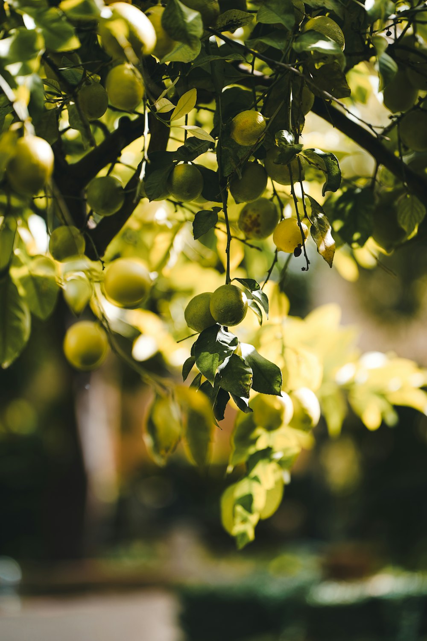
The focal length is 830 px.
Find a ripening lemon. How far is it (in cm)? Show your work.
Pixel: (30, 165)
Opposite edges: (21, 195), (38, 136)
Apparent size = √((38 − 21)² + (195 − 136)²) = 61 px
True size ≈ 5.9 cm
Depth = focal length × true size / apparent size = 830 × 5.9 / 61 = 80.3 cm
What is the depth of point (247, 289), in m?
0.98
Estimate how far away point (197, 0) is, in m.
0.97
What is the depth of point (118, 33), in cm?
85.5
